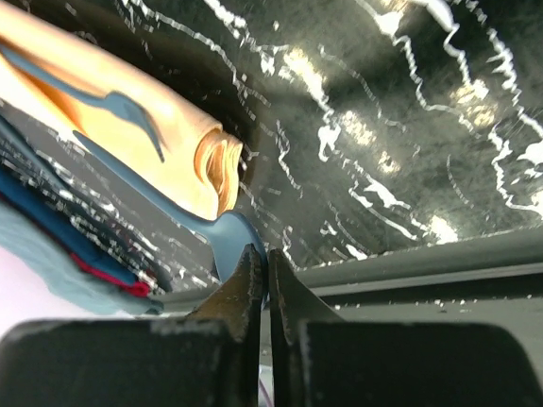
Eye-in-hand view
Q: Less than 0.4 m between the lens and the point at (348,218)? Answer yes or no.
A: Yes.
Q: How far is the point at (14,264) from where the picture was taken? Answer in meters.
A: About 0.68 m from the camera.
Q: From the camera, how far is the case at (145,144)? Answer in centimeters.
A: Looks like 22 cm.
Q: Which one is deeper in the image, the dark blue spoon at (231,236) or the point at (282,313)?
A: The dark blue spoon at (231,236), by depth.
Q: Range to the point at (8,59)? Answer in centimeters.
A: It's about 22 cm away.
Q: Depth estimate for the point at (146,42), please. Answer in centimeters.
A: Roughly 18 cm from the viewpoint.
